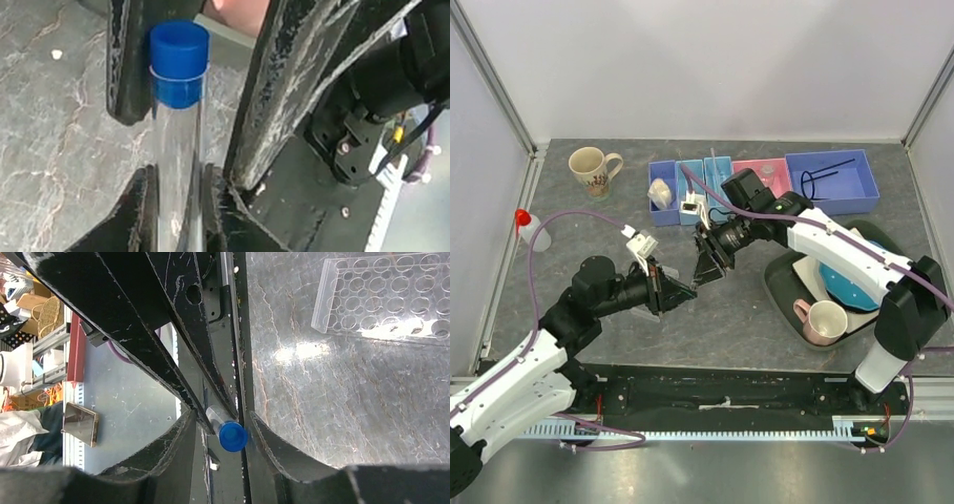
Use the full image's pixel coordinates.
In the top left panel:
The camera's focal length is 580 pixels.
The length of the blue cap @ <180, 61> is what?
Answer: 1.9 cm.
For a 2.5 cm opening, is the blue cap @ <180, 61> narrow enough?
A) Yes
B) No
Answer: A
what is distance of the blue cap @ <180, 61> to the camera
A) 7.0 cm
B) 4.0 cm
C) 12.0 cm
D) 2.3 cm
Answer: C
